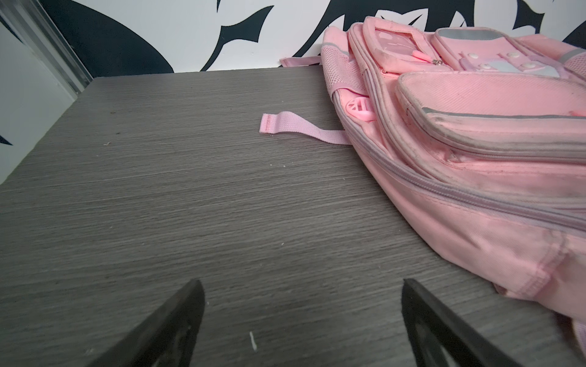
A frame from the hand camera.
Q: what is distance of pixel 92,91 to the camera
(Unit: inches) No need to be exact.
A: 13 inches
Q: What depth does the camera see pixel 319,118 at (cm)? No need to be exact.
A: 29 centimeters
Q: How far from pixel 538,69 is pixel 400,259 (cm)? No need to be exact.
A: 34 centimeters
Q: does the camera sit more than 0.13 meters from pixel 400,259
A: yes
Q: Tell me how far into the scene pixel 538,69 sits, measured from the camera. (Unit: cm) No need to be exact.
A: 28 centimeters
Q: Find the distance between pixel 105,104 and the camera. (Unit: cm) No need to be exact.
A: 31 centimeters
